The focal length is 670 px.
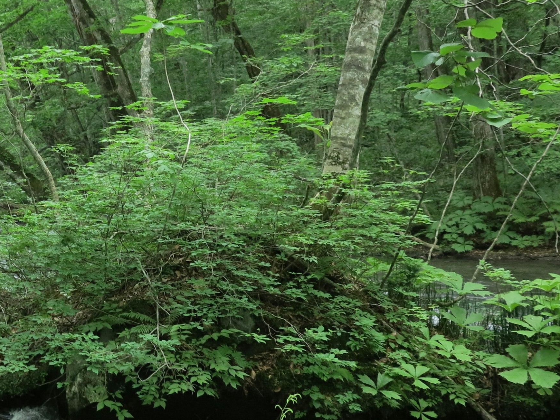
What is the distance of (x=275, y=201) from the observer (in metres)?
7.24

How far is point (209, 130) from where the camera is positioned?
8.06m

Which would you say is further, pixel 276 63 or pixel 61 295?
pixel 276 63

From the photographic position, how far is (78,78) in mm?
22632

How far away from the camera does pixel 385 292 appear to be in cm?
770

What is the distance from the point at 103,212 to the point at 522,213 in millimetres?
13113

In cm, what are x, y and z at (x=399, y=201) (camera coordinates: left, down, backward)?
(-123, -6, -764)

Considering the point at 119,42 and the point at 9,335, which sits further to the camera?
the point at 119,42

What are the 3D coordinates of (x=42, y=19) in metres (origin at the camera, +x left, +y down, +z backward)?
(5.82, -4.68, -16.27)

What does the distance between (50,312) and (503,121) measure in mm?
5139

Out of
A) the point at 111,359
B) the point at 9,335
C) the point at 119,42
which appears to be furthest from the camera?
the point at 119,42

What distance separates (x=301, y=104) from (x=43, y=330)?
1147cm

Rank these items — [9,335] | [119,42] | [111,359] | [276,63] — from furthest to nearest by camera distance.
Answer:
[119,42] → [276,63] → [9,335] → [111,359]

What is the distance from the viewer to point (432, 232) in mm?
17373

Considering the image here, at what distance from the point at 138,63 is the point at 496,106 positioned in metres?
19.0

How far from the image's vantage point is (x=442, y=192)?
19.1 meters

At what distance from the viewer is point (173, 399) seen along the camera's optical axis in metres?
6.62

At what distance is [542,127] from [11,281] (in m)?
5.19

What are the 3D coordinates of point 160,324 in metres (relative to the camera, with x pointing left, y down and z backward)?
(1.18, 1.14, -6.52)

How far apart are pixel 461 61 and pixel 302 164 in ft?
18.3

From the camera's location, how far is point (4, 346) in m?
6.31

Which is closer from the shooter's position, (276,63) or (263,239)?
(263,239)

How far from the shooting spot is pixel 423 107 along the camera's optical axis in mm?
11049
